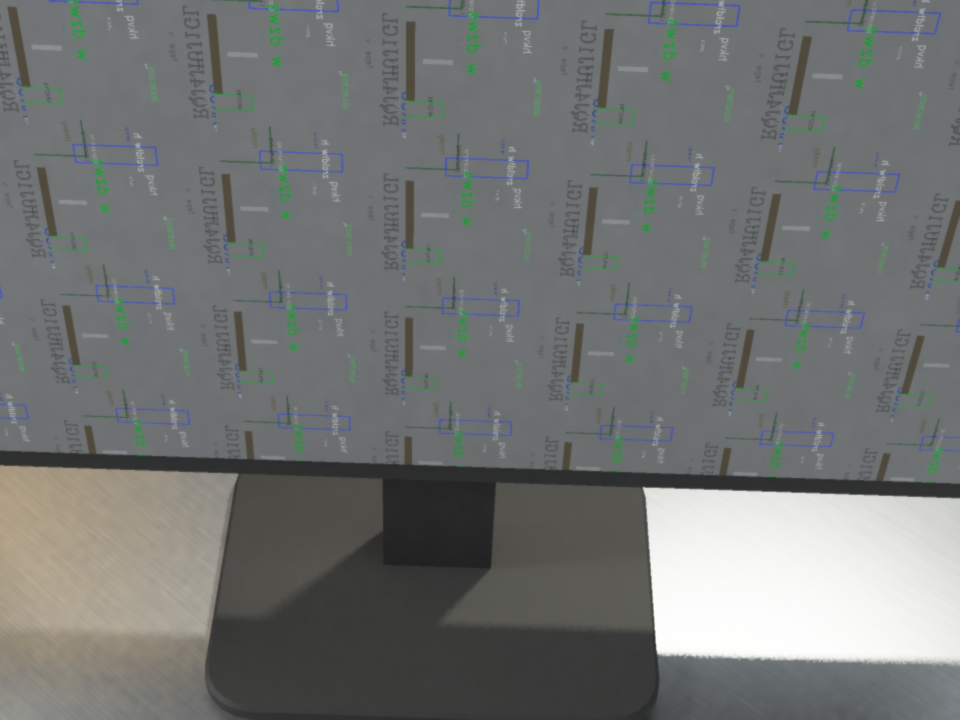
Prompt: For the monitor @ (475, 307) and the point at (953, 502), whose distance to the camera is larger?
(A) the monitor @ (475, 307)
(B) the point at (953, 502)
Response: B

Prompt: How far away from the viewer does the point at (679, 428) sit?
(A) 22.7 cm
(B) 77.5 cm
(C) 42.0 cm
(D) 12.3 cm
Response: B

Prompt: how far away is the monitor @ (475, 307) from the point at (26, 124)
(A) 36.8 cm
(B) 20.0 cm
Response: B

